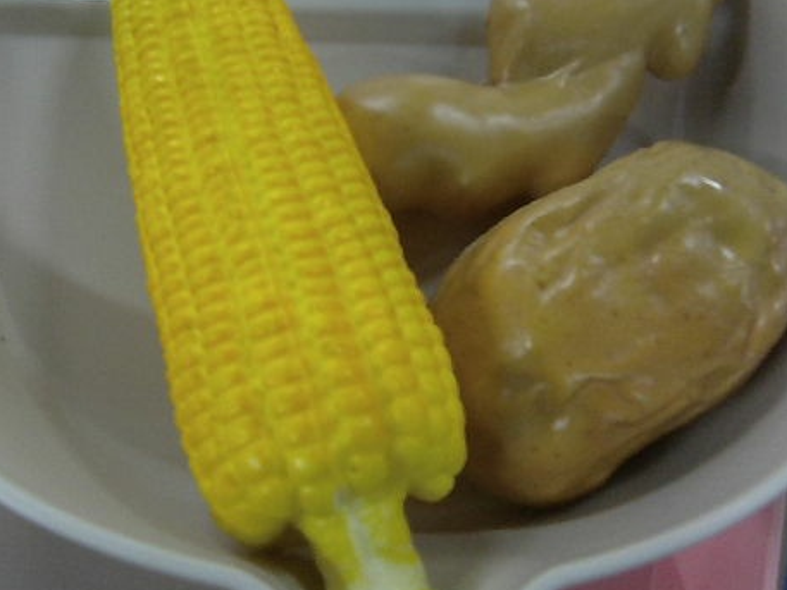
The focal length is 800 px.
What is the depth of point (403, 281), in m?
0.15
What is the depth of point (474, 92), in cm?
20.9
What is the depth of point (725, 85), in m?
0.23
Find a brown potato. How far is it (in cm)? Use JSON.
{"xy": [624, 300], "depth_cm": 16.0}
